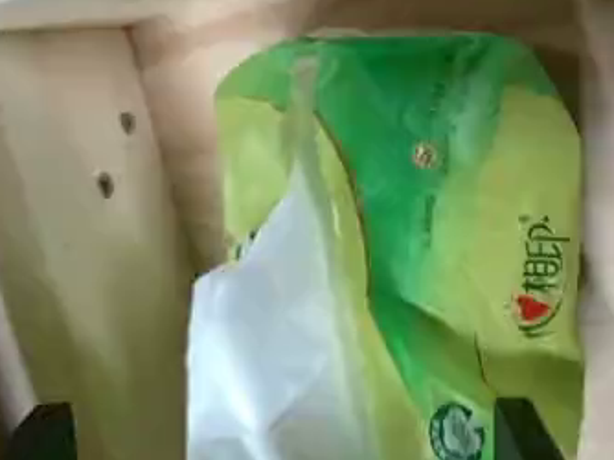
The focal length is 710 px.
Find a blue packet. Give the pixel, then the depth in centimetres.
I can't spot any blue packet.
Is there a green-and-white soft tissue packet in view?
Yep.
